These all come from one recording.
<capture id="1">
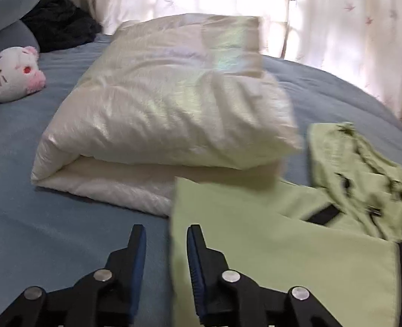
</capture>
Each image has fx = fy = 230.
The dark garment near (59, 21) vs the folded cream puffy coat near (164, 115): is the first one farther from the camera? Yes.
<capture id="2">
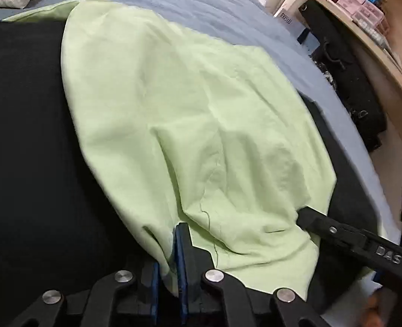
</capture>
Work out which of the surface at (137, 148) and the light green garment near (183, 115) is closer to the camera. surface at (137, 148)
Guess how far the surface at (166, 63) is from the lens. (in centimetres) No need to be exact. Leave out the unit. 17
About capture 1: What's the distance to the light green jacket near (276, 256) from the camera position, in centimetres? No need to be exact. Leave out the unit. 19
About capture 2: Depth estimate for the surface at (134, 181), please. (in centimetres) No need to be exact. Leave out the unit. 11
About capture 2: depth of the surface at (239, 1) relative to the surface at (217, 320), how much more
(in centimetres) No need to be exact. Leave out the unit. 62
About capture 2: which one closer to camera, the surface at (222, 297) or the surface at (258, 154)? surface at (222, 297)
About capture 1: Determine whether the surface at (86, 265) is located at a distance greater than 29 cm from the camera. No.
